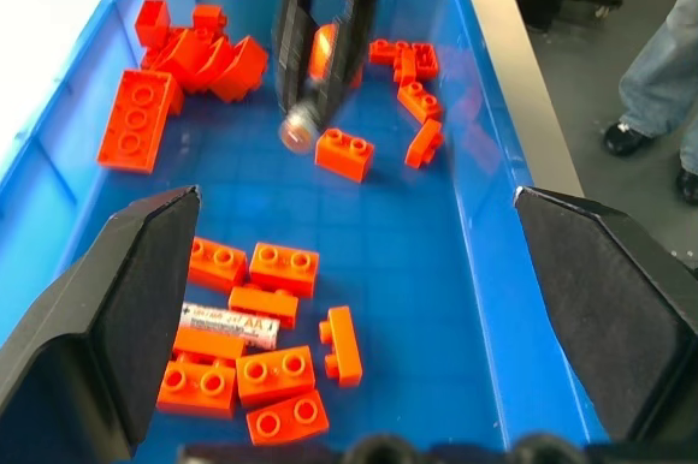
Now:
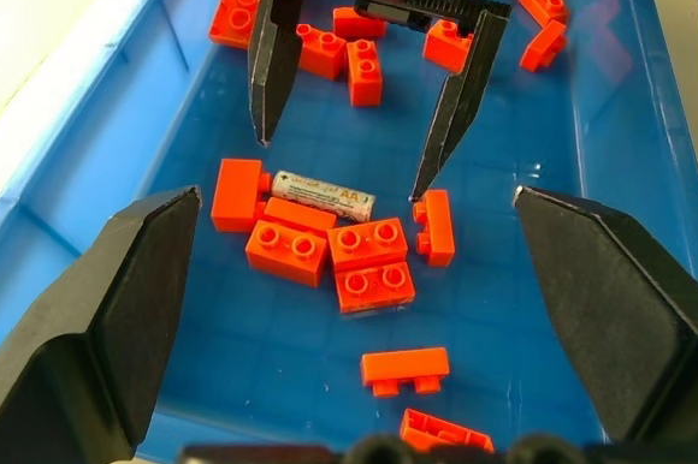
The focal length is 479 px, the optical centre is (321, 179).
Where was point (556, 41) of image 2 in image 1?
[434, 138]
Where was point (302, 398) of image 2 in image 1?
out of view
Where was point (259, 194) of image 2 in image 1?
hidden
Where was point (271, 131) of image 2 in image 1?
hidden
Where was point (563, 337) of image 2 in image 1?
on the gripper
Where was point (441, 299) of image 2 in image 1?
[355, 422]
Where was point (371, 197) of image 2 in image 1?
[275, 323]
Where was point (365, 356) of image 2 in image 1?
out of view
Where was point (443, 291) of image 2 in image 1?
[357, 412]
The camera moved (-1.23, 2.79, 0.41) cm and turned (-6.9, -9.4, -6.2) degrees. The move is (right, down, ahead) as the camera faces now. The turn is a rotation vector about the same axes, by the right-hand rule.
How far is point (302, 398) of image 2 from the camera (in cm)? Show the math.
Match in image 1: out of view, so can't triangulate
Depth ≈ 17.2 cm
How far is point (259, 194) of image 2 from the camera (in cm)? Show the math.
Match in image 1: hidden, so can't triangulate
Depth ≈ 20.9 cm
